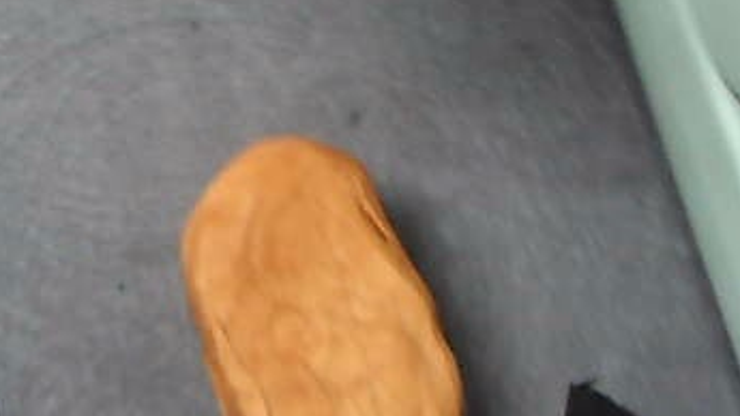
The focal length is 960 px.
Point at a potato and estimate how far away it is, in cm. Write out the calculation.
Location: (333, 369)
Edge pixels: (213, 384), (439, 324)
Apparent size = √((439 − 213)² + (384 − 324)²) = 234 px
Real size ≈ 4.8 cm
Distance = focal length × real size ÷ apparent size = 960 × 4.8 ÷ 234 = 19.7 cm
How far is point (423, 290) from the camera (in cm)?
20.2
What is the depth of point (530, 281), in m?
0.244
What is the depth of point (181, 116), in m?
0.254
